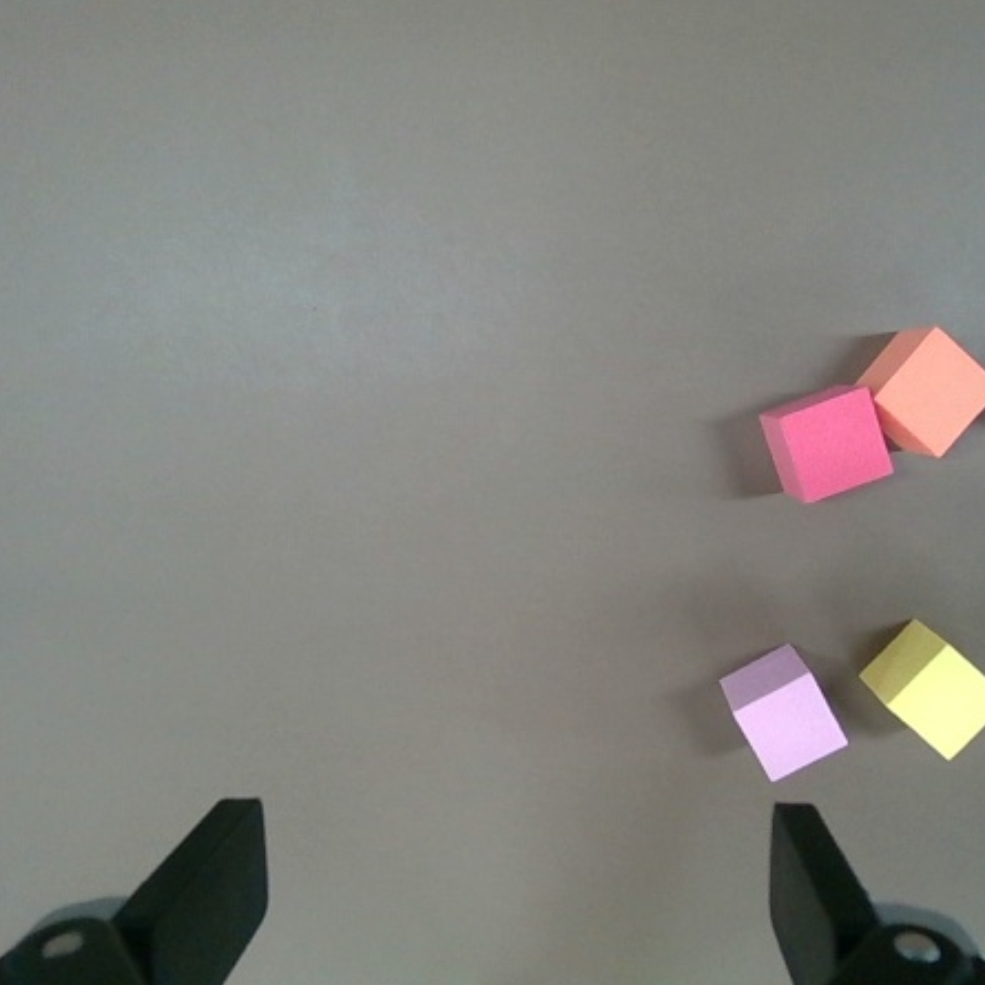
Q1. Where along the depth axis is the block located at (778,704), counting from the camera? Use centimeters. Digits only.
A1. 58.5

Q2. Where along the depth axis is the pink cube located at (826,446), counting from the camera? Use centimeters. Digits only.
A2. 55.5

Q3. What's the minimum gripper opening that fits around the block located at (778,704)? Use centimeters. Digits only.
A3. 5.7

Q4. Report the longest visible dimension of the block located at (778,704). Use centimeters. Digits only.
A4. 8.1

